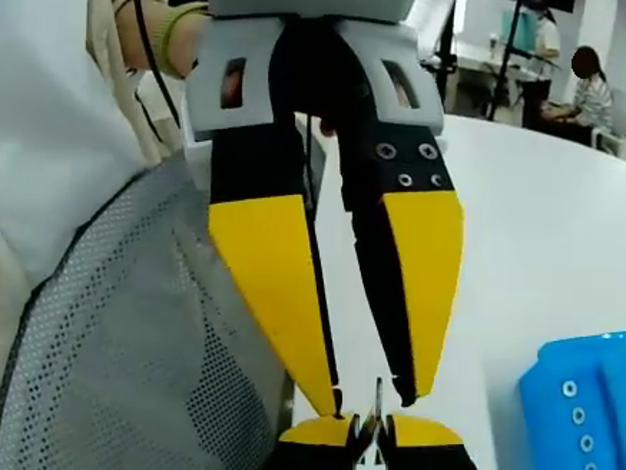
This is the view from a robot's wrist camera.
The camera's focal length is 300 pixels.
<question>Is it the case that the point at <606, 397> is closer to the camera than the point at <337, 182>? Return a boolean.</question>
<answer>True</answer>
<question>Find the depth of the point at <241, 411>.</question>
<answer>20 cm from the camera.</answer>
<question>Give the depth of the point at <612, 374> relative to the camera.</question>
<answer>About 14 cm.</answer>
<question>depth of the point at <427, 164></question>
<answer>Around 7 cm.</answer>
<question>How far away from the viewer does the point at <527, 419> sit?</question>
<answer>15 cm from the camera.</answer>
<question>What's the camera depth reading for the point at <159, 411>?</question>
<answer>16 cm or so.</answer>
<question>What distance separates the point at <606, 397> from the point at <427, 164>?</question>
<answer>Around 28 cm, point to point.</answer>
